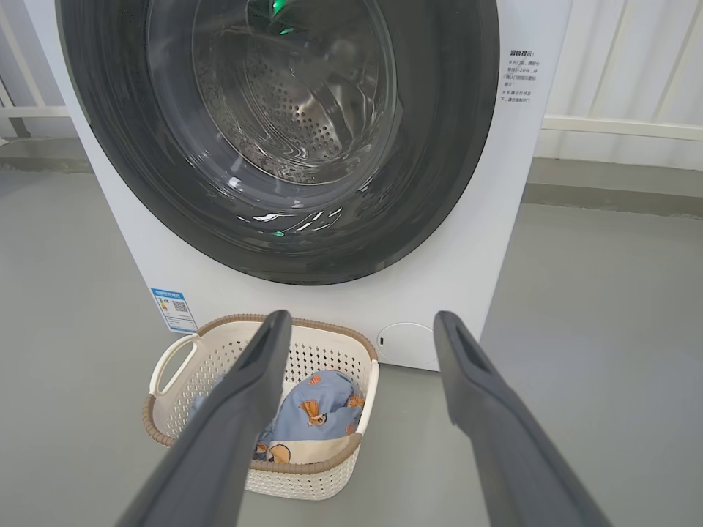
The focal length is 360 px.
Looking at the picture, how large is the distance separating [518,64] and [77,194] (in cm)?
149.7

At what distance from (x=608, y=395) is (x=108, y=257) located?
45.32 inches

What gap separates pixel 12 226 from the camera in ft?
3.64

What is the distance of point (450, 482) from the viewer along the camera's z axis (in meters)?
0.48

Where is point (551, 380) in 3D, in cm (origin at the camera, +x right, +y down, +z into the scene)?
(33.8, 19.9, 61.0)

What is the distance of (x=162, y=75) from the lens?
0.42m

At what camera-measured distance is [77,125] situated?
0.46 m

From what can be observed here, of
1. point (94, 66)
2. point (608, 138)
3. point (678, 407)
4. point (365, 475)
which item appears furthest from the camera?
point (608, 138)

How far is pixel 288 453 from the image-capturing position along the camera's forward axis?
453 mm

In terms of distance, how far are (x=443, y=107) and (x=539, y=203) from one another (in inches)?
37.90

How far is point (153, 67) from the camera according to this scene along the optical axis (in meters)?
0.41

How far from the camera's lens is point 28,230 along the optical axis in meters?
1.08

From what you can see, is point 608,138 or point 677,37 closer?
point 677,37

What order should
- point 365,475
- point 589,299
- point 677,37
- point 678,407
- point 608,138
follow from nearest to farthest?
point 365,475
point 678,407
point 589,299
point 677,37
point 608,138

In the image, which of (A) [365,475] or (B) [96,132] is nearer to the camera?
(B) [96,132]

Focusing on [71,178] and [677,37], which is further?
[71,178]

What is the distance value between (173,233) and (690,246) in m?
1.23

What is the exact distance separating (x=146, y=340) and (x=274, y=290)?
33.0cm

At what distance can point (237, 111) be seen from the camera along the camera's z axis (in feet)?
1.56

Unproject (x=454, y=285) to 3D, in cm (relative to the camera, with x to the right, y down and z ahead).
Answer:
(13.9, 2.9, 49.0)

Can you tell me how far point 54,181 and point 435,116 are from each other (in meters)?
1.63

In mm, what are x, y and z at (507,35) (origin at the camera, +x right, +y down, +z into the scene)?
(139, -203, 315)

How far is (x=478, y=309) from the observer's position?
19.90 inches
